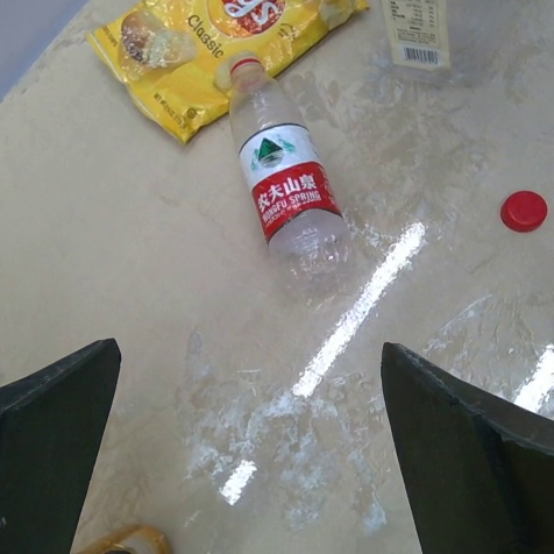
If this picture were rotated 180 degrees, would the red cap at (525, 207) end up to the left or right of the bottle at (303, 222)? left
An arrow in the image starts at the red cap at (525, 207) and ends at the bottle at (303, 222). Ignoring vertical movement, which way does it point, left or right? left
